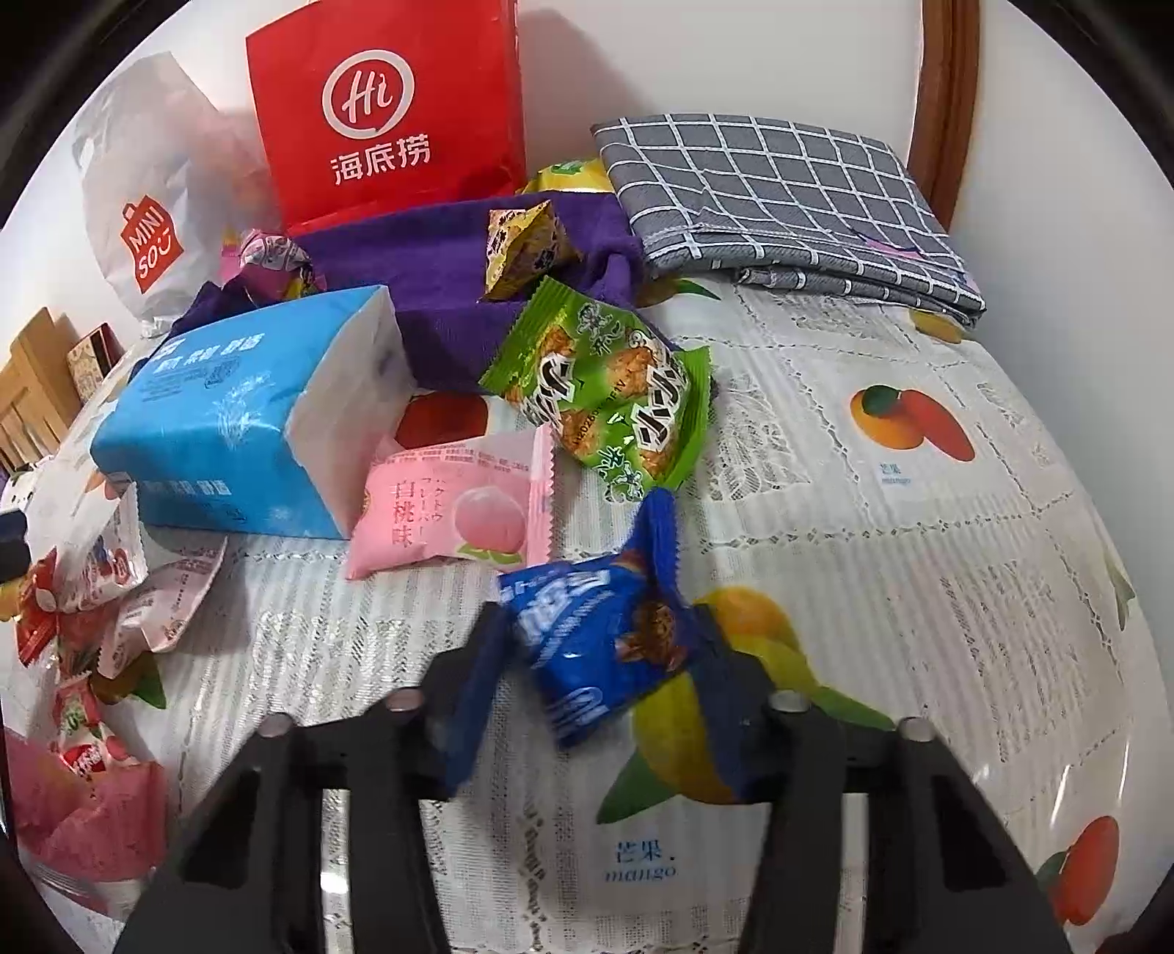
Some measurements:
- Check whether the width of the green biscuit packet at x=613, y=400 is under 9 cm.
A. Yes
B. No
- A
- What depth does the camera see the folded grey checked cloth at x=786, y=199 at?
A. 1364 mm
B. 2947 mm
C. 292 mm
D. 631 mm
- C
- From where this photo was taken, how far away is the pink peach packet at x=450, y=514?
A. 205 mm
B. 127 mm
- B
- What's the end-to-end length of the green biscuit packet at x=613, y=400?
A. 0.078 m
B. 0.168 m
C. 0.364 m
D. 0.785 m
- A
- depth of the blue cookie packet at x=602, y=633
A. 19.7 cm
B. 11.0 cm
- B
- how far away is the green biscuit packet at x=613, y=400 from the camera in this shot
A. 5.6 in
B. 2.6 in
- A
